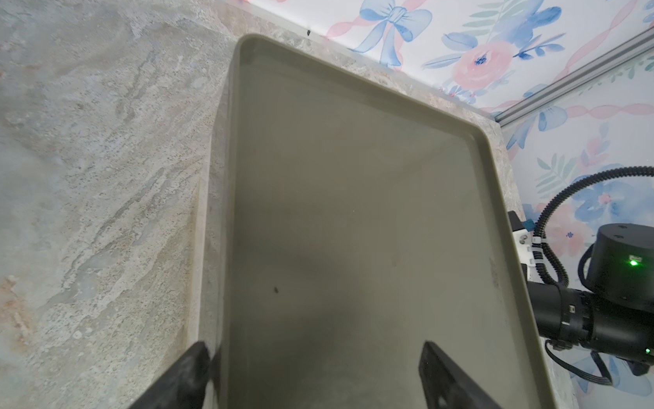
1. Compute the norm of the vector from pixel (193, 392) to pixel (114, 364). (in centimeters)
~21.0 centimeters
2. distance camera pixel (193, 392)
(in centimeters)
~7.9 centimeters
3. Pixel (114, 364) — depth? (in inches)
~8.5 inches
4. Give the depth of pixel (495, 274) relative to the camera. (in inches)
~6.8 inches
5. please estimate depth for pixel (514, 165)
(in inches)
~30.3 inches
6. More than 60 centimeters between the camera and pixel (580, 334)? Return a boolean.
false
